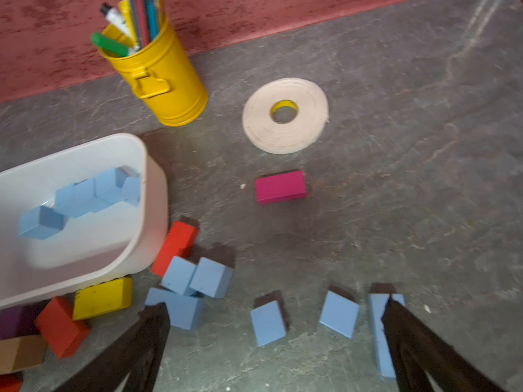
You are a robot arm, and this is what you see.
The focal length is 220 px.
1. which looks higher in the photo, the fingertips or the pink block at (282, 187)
The pink block at (282, 187)
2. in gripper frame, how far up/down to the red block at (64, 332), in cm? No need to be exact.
15 down
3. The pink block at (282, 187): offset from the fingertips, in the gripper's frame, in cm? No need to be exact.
1 right, then 3 down, then 18 forward
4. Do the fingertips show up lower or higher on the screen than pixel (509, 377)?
Higher
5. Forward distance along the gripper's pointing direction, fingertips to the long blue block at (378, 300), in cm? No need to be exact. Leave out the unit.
8
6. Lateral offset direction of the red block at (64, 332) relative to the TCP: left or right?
left
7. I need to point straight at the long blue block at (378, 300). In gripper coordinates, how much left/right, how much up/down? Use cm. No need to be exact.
10 right, then 9 down
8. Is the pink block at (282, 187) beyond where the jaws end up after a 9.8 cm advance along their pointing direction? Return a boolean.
True
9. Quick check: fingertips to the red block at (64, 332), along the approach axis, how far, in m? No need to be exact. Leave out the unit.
0.09
